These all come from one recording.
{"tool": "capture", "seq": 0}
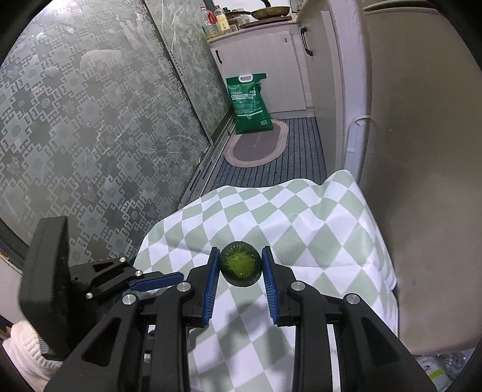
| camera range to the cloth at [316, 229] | 16.8 cm |
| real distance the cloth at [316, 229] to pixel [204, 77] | 119.6 cm |
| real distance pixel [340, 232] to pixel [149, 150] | 66.1 cm |
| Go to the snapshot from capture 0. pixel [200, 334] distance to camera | 14.6 cm |
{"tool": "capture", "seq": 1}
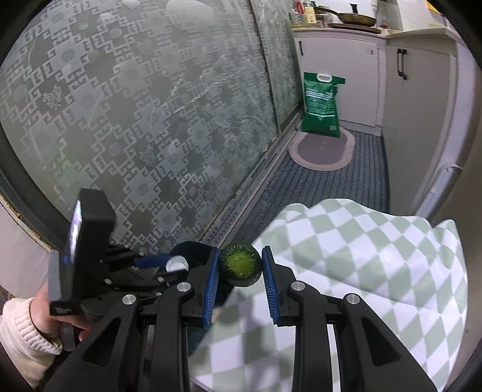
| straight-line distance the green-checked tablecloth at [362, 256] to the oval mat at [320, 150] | 96.8 cm |
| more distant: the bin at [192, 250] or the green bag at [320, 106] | The green bag |
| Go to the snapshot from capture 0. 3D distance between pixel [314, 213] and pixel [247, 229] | 7.5 cm |
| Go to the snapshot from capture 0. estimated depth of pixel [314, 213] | 18.5 cm |
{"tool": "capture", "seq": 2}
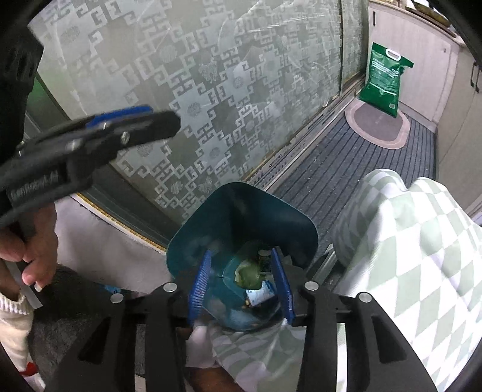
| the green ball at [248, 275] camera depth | 51.8 cm |
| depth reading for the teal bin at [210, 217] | 38.8 cm |
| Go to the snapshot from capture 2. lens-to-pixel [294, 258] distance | 48.1 cm |
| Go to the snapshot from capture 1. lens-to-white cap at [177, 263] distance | 24.1 cm |
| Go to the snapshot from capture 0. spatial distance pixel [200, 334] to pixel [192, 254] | 9.5 cm |
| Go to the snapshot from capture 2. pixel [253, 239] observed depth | 56.8 cm |
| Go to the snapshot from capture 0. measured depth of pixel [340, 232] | 16.0 cm |
